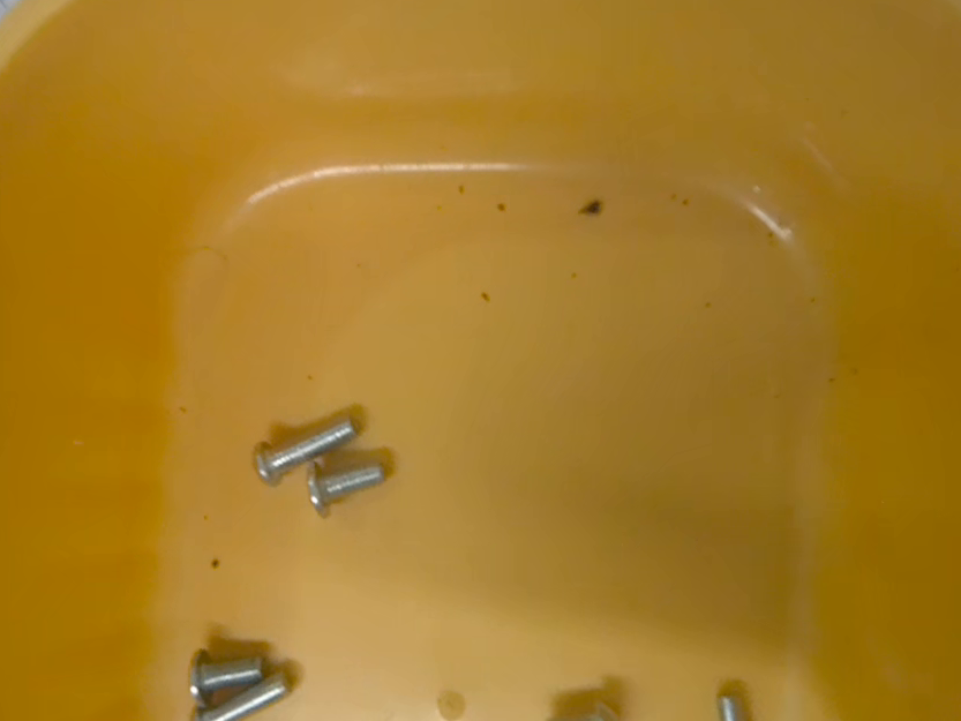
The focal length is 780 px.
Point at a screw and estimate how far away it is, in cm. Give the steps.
Pixel: (273, 462)
Opposite edges: (256, 468), (358, 430)
Span in the image = sqrt((358 - 256)^2 + (468 - 430)^2) = 109 px
Real span: about 2.4 cm
Distance from the camera = focal length * real span / span in the image = 780 * 2.4 / 109 = 17.2 cm
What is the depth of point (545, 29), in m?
0.12
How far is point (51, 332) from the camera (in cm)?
14.6
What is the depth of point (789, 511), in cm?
14.7
